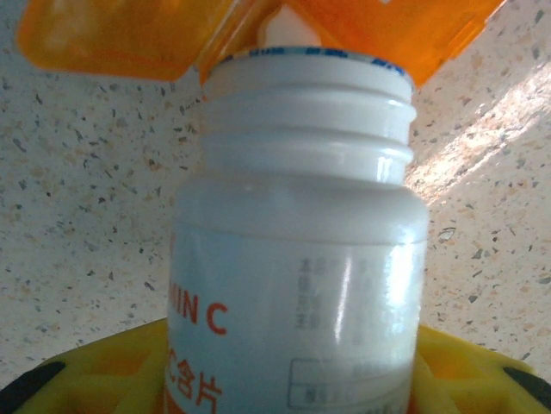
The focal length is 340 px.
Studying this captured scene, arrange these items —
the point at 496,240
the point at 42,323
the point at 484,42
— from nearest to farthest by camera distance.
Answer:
the point at 484,42 < the point at 496,240 < the point at 42,323

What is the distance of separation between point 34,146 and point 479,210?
141 mm

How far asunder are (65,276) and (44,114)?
60 millimetres

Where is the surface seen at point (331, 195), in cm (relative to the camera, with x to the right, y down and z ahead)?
(0.8, -0.2, 4.7)

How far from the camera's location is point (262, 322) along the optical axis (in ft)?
0.152

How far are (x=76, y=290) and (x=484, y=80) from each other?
15.2cm

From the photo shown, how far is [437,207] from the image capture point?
0.339 ft

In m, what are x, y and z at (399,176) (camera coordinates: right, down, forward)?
(0.020, -0.005, 0.055)

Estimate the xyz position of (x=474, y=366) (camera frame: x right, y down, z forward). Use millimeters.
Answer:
(36, 29, 60)

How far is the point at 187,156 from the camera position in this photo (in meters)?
0.103

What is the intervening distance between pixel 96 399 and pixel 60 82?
0.281 ft

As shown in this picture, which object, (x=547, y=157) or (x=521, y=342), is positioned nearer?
(x=547, y=157)

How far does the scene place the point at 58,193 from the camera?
4.36 inches

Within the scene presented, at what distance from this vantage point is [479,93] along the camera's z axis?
0.090 metres

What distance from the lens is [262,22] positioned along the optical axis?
0.075 m

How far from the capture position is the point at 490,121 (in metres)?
0.092

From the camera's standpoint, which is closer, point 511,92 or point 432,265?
point 511,92

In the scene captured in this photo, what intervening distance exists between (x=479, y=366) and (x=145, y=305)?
0.361 feet

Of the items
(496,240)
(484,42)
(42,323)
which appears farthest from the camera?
(42,323)

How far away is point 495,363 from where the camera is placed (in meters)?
0.061

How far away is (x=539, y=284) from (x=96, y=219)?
0.496ft

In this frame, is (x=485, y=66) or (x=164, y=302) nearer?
(x=485, y=66)

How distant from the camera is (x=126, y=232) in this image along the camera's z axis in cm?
11.5
